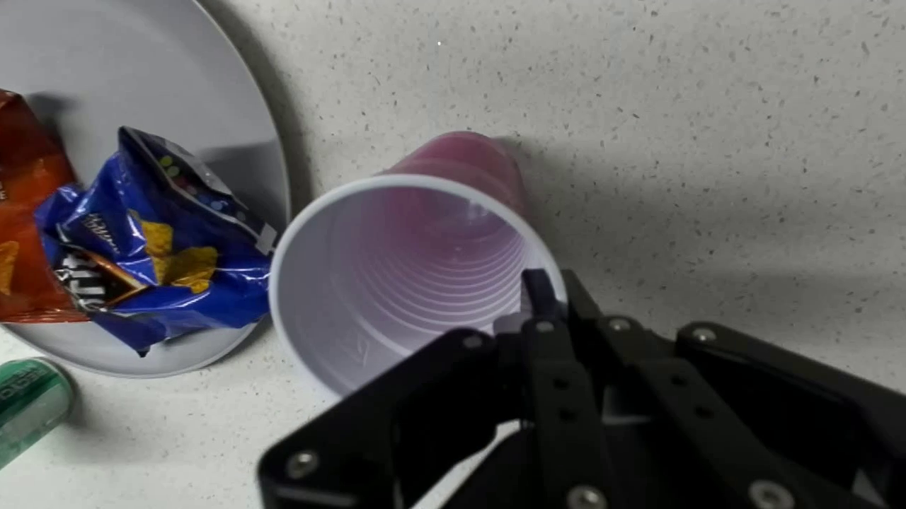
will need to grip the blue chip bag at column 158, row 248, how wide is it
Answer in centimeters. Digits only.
10.0
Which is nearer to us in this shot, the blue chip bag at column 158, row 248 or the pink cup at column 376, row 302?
pink cup
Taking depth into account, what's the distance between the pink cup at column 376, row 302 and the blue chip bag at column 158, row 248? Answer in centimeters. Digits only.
12.3
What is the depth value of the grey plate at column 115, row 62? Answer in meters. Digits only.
0.287
